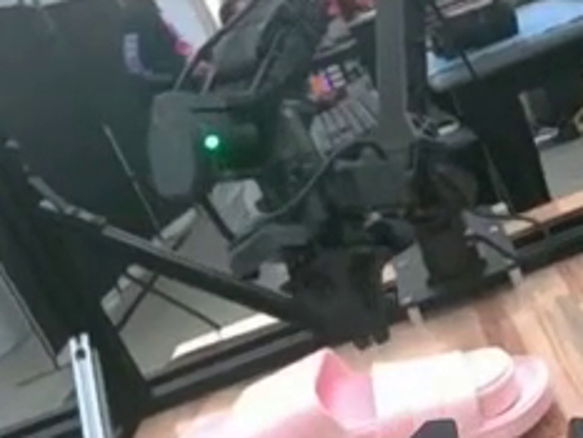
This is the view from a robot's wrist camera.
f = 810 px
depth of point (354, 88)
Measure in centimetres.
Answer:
74.2
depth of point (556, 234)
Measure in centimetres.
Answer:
81.0
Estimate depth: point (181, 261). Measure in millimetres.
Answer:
808
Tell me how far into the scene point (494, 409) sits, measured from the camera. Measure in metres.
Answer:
0.526
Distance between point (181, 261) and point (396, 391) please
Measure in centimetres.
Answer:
32.0
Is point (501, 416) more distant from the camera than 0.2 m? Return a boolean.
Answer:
True
